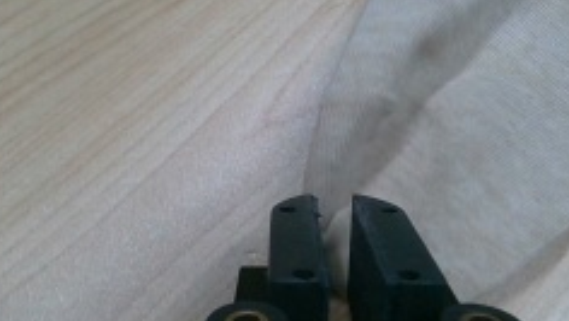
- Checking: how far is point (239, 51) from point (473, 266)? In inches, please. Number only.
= 3.3
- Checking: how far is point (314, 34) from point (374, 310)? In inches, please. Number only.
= 3.7
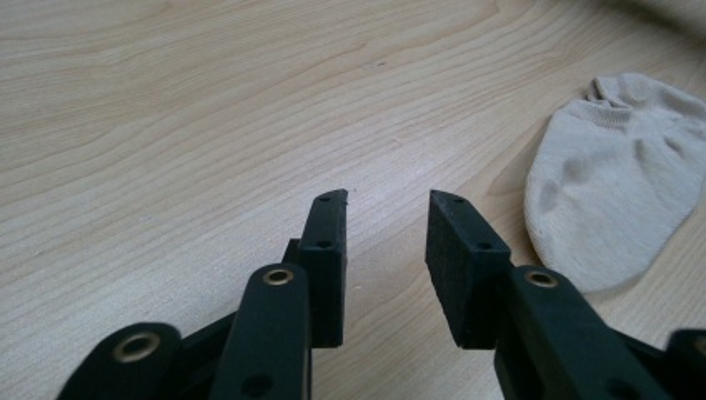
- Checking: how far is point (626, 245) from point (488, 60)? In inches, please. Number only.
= 5.7
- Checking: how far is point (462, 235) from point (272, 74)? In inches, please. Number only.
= 6.7
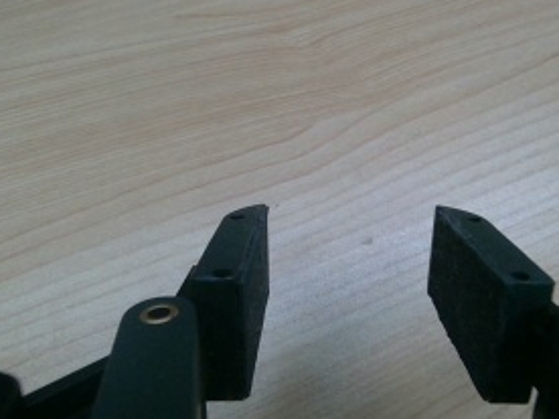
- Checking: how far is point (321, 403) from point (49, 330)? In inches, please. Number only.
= 3.3
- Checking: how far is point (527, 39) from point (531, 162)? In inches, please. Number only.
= 3.0
